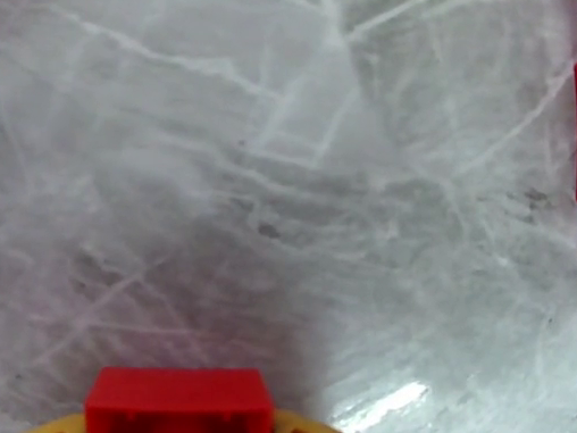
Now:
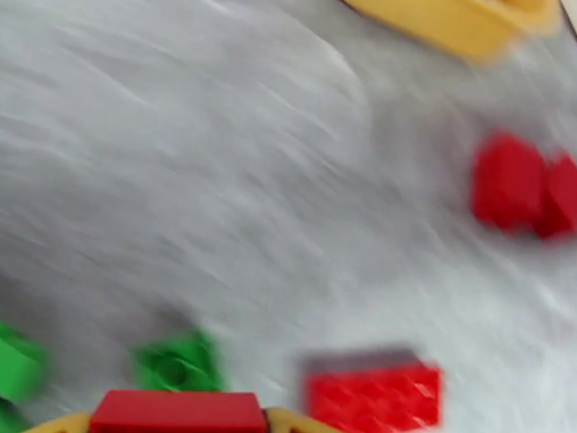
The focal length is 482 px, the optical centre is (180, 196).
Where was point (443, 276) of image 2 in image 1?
[525, 351]
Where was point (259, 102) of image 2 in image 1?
[71, 63]
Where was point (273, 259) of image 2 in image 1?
hidden
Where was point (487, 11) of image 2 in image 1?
out of view
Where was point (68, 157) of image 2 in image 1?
out of view
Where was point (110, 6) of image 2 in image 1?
out of view
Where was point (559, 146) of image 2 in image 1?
out of view
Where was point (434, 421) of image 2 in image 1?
out of view
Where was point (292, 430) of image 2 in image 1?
on the gripper
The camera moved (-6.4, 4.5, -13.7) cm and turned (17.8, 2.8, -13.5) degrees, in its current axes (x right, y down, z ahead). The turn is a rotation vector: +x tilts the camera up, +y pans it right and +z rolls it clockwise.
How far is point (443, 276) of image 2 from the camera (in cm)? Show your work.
Match in image 1: (525, 351)
Lens distortion: too large to triangulate
Estimated depth: about 21.3 cm
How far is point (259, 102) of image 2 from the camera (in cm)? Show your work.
Match in image 1: (71, 63)
Lens distortion: too large to triangulate
Estimated depth: about 23.8 cm
